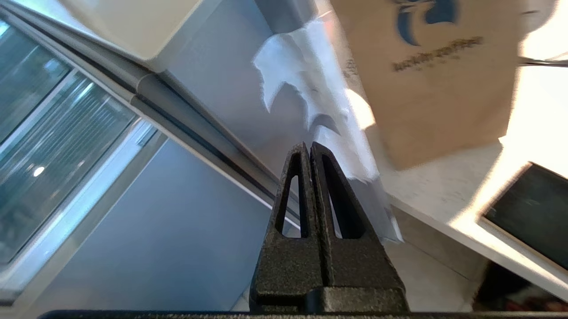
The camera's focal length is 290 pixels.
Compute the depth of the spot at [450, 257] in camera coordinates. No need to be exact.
94 cm
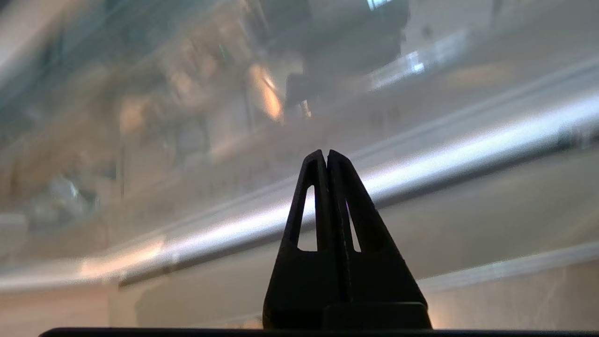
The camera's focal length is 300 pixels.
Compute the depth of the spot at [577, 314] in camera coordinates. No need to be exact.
65 cm
